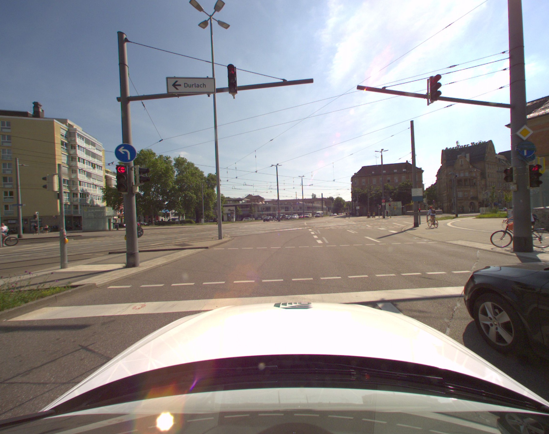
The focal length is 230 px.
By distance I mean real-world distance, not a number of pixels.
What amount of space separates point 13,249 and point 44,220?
1767 inches

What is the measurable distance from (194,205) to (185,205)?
7228 millimetres

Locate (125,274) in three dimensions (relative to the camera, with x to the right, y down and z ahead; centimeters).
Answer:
(-402, 155, 656)

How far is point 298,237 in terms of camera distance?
16077 mm

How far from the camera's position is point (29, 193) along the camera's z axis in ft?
162

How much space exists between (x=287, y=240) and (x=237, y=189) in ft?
61.7

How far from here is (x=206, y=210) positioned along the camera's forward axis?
76.8 meters

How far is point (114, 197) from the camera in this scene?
56.9 meters

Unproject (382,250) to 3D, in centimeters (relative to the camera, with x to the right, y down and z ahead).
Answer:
(458, 140, 934)

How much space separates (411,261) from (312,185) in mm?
25029

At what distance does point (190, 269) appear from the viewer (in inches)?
277

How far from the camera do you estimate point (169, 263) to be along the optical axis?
26.2 ft

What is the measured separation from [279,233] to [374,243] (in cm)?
935

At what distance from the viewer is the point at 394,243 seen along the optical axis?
455 inches

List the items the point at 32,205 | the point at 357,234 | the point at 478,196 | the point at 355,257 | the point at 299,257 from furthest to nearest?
1. the point at 478,196
2. the point at 32,205
3. the point at 357,234
4. the point at 299,257
5. the point at 355,257

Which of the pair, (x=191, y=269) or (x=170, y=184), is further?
(x=170, y=184)

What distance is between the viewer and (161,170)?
56.9m

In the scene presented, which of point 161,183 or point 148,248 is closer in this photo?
point 148,248

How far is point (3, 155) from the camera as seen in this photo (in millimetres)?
48704

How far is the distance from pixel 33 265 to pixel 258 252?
8.45m

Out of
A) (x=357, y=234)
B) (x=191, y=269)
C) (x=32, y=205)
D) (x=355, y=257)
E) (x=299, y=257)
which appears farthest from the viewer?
(x=32, y=205)

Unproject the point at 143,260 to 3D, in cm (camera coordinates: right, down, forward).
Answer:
(-469, 157, 869)

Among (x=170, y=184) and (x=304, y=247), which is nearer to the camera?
(x=304, y=247)
